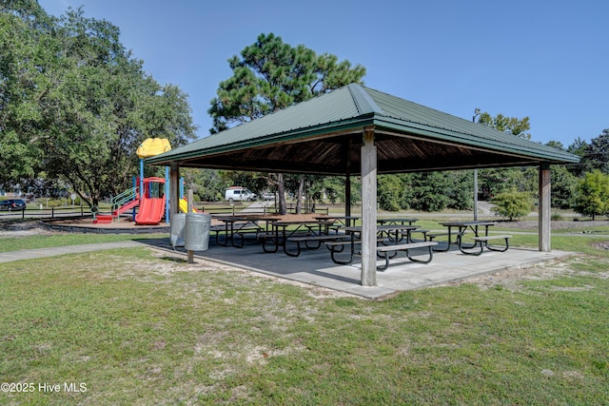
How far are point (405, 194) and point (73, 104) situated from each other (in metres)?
29.3

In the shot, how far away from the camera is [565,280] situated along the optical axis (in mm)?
6684

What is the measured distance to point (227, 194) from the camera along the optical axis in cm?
5838

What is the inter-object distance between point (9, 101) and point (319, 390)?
53.4 ft

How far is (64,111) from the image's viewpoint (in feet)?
50.3

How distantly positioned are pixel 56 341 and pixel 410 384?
3.38 metres

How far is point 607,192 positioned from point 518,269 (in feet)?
80.5

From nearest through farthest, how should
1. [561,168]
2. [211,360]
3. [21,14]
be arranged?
[211,360]
[21,14]
[561,168]

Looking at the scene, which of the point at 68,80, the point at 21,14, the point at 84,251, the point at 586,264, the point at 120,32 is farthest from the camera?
the point at 120,32

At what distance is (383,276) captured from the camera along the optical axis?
6.84 metres

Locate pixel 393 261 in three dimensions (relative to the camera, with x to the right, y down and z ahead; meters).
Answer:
(1.97, 1.28, 8.54)

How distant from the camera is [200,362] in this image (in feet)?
11.0

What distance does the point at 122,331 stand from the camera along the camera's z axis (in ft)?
13.4

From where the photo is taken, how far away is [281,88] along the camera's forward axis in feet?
76.6

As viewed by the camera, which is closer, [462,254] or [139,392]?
[139,392]

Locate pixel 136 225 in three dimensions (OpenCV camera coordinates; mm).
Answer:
(-7664, 1042, 17625)

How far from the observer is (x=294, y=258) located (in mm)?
9094

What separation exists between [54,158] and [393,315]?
65.9 ft

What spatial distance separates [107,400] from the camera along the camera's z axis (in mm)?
2729

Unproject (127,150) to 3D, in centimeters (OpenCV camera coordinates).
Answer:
(-1126, -334, 2464)

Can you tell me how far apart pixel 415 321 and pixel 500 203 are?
22299 mm

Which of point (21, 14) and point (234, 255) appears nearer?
point (234, 255)

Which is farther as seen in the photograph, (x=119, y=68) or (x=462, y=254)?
(x=119, y=68)
